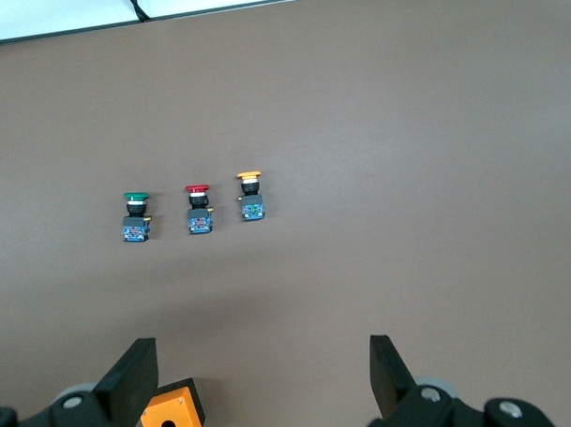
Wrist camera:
From this vantage point, how far off is the button seen at 135,217? Answer: 57.4 centimetres.
Tell me the distance from the camera to the surface at 175,225. Answer: 60.2 centimetres.
Could you check if the surface at 164,259 is closer to the camera than 30 centimetres? Yes or no? Answer: No.
What's the depth to the surface at 394,370? Answer: 11.9 centimetres.
